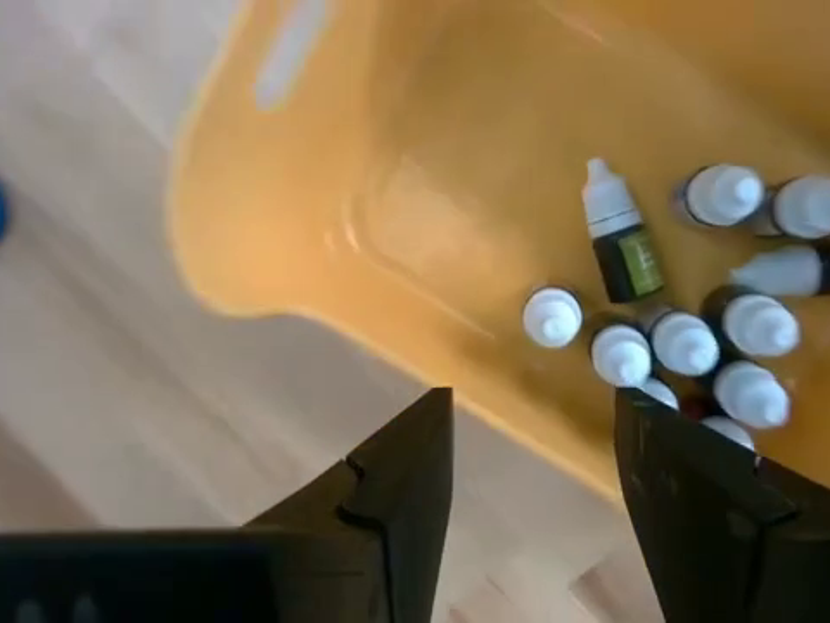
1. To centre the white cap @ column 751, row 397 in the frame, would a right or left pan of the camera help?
right
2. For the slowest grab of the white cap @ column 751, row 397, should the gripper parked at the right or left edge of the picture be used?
left
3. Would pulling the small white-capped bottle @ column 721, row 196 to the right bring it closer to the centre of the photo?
no
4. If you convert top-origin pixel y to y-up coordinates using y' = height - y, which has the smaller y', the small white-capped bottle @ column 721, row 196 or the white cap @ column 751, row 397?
the white cap
